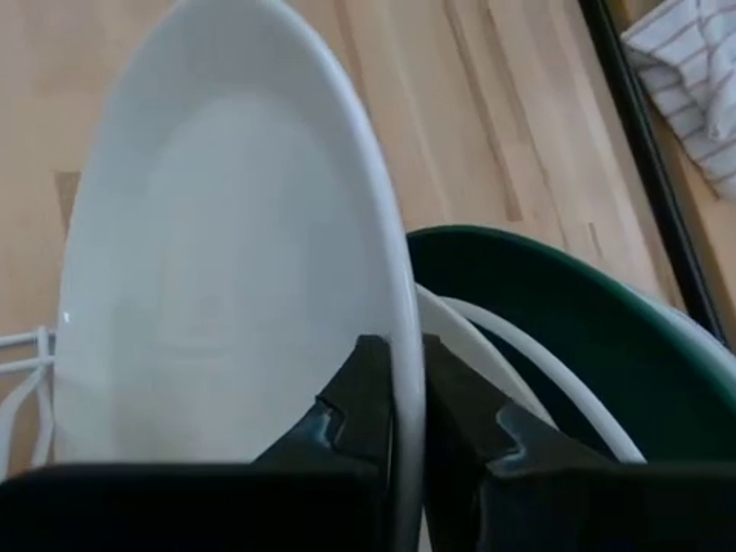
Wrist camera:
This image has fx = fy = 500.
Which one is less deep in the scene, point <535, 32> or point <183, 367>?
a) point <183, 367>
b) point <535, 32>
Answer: a)
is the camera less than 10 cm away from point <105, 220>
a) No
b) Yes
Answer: a)
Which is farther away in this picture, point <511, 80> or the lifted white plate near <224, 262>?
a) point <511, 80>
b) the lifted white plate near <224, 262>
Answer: a)
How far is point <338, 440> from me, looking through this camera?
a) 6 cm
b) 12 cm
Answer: a)
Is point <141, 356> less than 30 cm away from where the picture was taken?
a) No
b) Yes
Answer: b)
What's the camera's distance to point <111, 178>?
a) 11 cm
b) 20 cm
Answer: b)
